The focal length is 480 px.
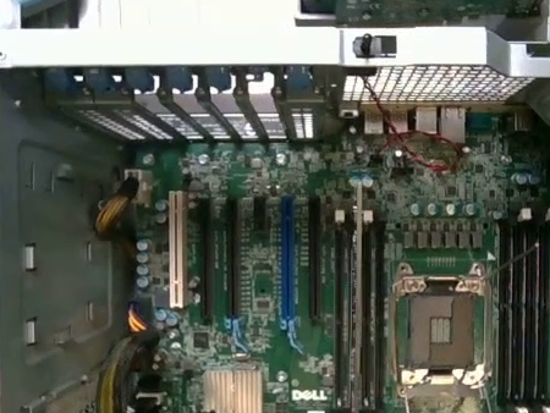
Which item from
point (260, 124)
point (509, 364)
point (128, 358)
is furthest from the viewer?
point (509, 364)

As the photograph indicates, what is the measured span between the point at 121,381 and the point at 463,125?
0.913 feet

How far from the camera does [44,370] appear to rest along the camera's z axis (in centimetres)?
26.2

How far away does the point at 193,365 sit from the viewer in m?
0.363

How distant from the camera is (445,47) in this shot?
0.698 ft

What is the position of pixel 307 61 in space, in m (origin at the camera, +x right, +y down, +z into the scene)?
(0.015, -0.064, 0.218)

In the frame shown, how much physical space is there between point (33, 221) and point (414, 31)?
0.692 ft

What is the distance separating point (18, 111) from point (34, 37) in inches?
1.60

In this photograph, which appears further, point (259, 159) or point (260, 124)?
point (259, 159)

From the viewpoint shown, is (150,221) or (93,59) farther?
(150,221)

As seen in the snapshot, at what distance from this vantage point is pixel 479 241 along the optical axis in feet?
1.135

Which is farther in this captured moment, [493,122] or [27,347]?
[493,122]

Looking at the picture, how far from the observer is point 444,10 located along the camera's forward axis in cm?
34.2

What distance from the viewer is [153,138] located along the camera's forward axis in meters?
0.364

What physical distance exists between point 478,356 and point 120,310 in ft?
0.885

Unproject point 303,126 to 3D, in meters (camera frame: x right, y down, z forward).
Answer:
(0.019, -0.052, 0.320)

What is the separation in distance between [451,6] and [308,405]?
1.014 ft

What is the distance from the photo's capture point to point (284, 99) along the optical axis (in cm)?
26.0

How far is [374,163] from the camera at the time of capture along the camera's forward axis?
0.361m

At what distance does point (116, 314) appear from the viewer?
1.156 ft

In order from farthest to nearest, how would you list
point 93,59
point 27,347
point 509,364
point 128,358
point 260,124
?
point 509,364
point 260,124
point 128,358
point 27,347
point 93,59

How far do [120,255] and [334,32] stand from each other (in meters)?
0.230

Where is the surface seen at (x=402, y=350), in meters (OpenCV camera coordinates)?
(0.097, 0.109, 0.351)
